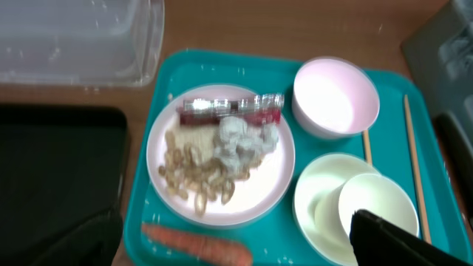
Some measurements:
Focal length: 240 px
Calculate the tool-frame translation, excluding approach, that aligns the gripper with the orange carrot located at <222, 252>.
14 mm left, 147 mm down.
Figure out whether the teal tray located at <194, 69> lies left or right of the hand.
Left.
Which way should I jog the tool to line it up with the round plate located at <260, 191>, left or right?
Right.
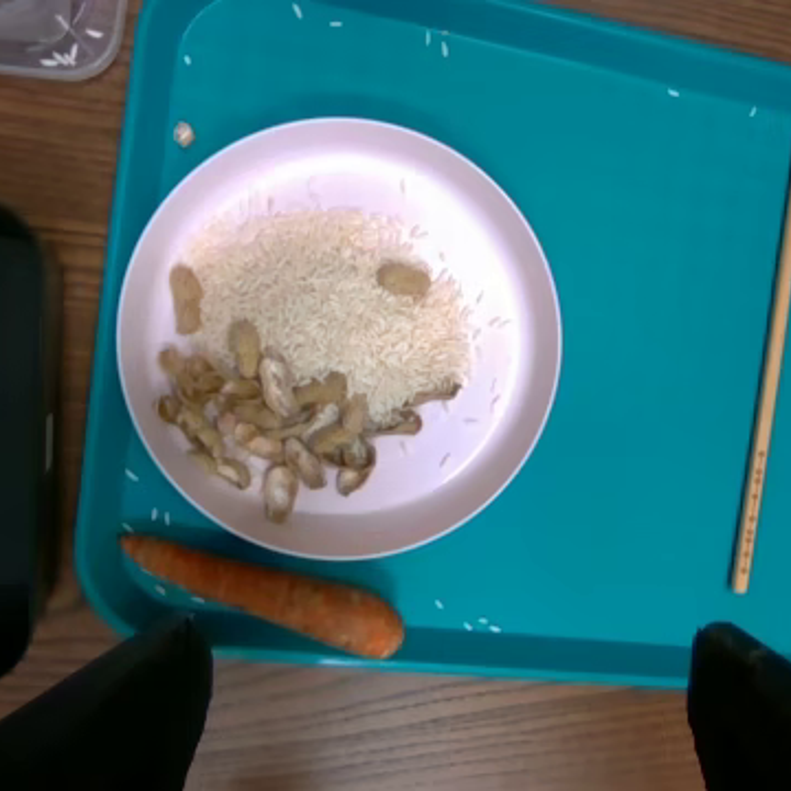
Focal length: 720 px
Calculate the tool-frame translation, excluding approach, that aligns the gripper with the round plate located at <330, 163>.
52 mm left, 28 mm up.
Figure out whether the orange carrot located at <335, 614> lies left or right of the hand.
Left.
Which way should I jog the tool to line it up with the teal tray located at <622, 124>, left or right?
Right.
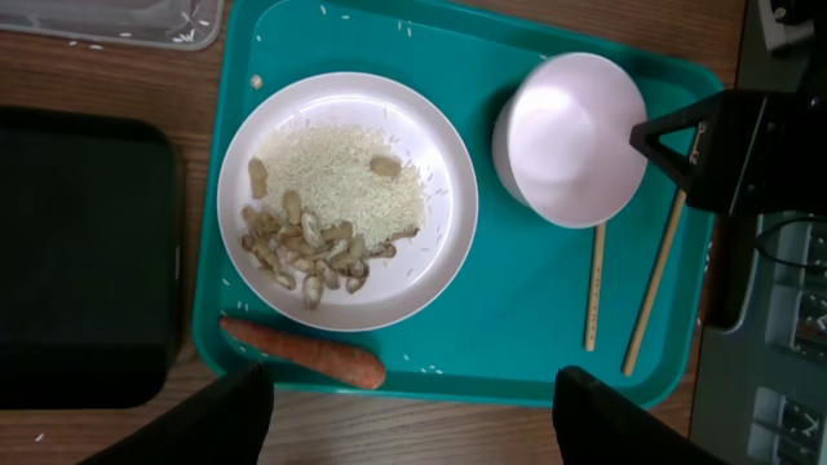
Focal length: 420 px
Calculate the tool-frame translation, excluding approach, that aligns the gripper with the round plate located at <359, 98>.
40 mm left, 26 mm up.
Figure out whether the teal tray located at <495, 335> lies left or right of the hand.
Right.
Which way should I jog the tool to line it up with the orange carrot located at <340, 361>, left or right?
Left.
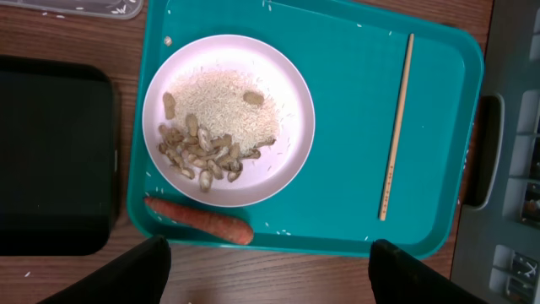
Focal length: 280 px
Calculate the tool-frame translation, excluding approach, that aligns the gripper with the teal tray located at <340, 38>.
84 mm right, 51 mm up.
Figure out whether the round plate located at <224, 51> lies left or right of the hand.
Left.
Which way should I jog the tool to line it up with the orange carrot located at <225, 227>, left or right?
Left.
